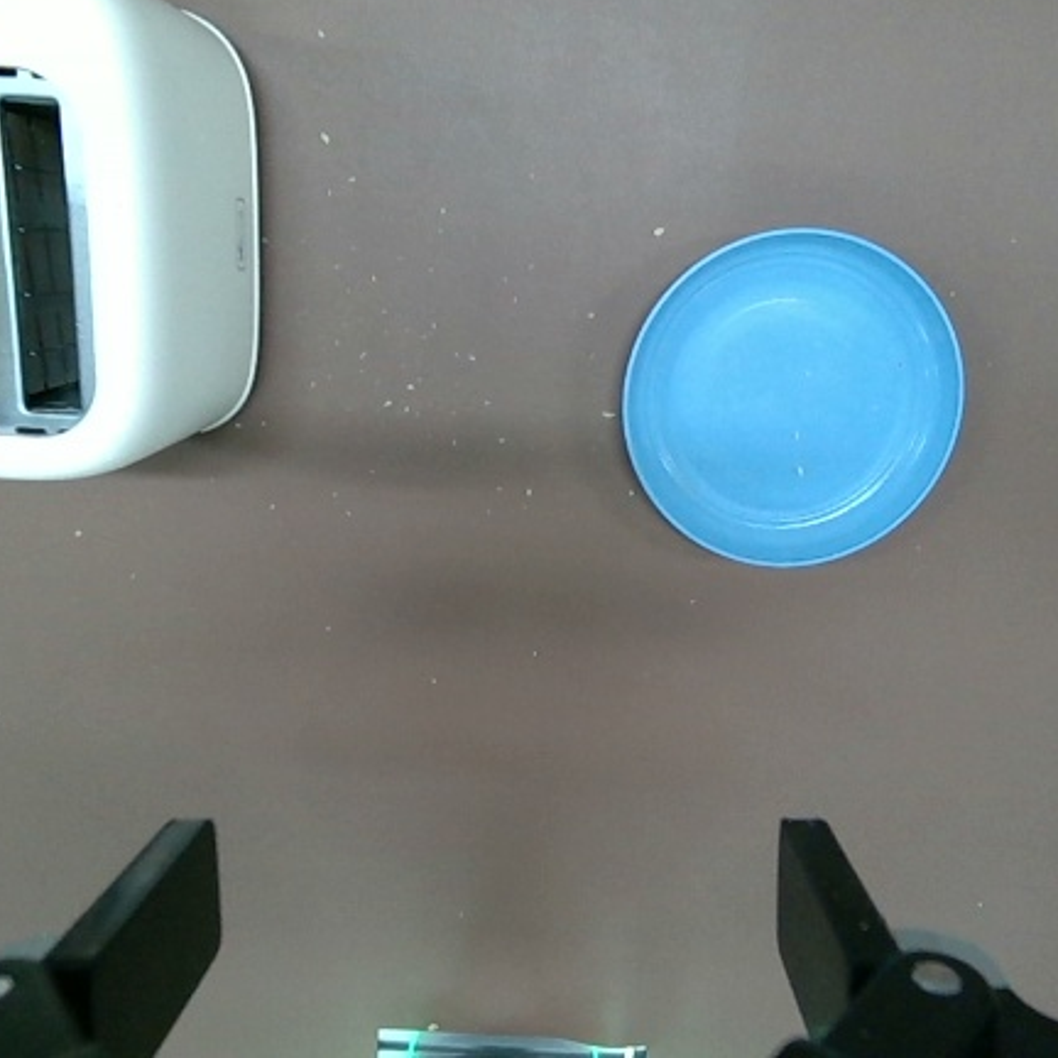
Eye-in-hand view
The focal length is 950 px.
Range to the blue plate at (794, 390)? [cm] That's 56.3cm.
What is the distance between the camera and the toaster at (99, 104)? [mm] Its depth is about 379mm.
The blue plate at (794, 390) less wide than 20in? Yes.
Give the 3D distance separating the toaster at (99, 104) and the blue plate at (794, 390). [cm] Looks like 38.6cm.
